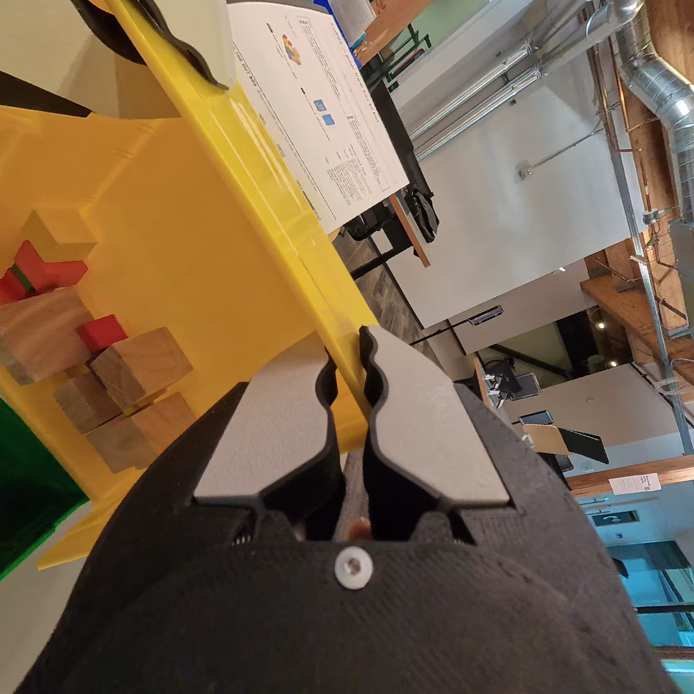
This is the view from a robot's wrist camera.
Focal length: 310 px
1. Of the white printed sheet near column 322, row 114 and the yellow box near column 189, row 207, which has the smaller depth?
yellow box
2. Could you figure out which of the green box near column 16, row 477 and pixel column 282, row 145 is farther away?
pixel column 282, row 145
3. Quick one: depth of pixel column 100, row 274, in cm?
23.3
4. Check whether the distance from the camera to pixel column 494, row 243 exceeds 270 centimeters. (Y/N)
Y
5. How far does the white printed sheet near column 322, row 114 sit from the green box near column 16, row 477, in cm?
55.4
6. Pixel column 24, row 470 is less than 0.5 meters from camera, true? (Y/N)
Y
